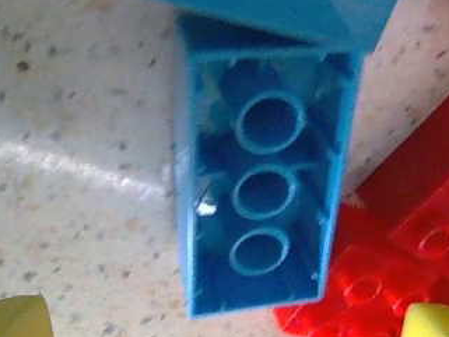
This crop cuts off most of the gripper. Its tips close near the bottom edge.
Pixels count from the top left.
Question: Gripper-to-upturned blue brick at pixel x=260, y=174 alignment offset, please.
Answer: right: 0.7 cm, up: 1.2 cm

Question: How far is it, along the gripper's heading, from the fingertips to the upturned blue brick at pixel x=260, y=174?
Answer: 3.1 cm

